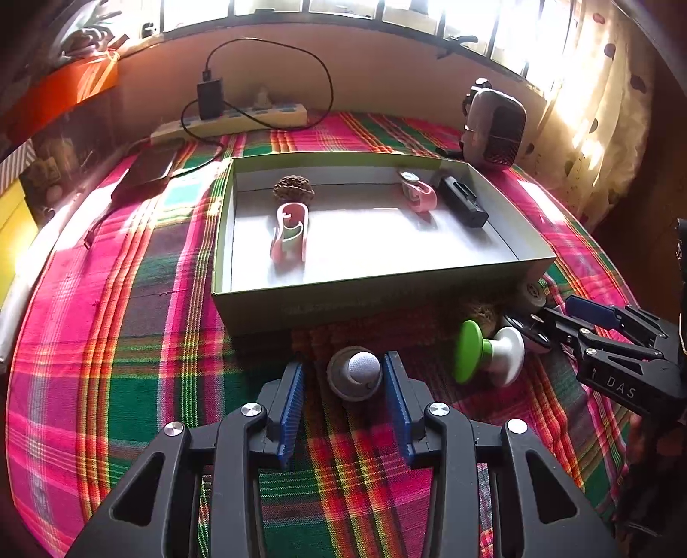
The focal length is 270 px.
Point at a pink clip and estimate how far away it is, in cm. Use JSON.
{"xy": [290, 239], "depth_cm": 16.3}
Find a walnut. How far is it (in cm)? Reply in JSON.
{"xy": [292, 189], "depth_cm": 18.1}
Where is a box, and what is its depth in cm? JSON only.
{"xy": [375, 256], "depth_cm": 18.2}
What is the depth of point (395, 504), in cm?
9.0
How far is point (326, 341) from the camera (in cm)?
13.9
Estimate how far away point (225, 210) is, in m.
0.150
